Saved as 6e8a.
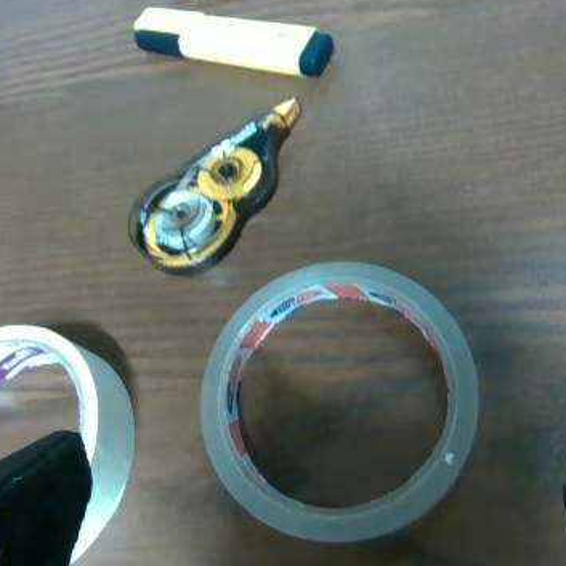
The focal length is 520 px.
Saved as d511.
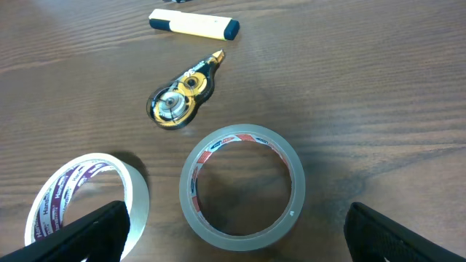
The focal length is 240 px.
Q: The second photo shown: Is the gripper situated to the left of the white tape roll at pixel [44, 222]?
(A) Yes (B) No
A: (B) No
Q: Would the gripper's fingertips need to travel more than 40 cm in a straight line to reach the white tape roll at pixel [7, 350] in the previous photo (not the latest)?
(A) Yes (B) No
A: (B) No
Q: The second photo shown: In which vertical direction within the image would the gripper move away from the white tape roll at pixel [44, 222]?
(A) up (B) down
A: (A) up
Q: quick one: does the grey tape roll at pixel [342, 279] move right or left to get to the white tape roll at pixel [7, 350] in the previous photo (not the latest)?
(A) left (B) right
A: (A) left
